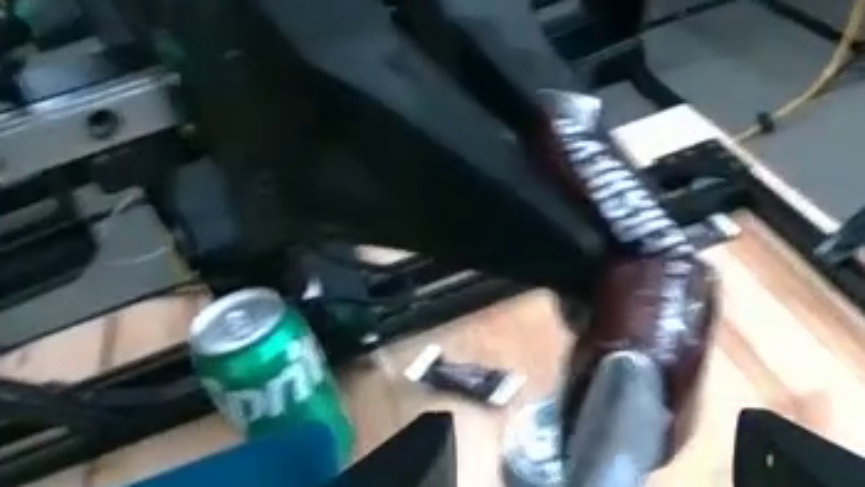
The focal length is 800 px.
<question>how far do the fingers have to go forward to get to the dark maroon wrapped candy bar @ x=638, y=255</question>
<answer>23 millimeters</answer>
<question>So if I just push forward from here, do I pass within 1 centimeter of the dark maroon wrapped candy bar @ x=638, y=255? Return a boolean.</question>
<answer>false</answer>
